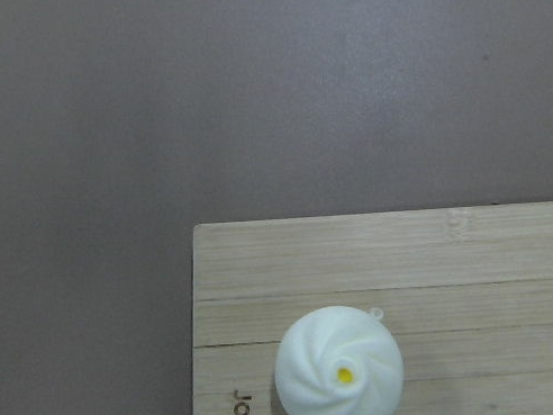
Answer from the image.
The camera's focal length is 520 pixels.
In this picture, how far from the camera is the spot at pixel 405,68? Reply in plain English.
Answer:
The camera is 32.3 centimetres from the spot at pixel 405,68.
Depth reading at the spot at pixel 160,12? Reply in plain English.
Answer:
It's roughly 33.9 centimetres from the lens.
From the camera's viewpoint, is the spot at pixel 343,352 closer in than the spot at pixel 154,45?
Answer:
Yes.
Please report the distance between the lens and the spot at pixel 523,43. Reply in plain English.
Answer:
It's about 32.4 centimetres away.
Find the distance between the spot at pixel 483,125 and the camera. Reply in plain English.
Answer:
It's 31.1 centimetres away.
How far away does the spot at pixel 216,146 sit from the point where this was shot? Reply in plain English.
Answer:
The depth is 31.5 centimetres.
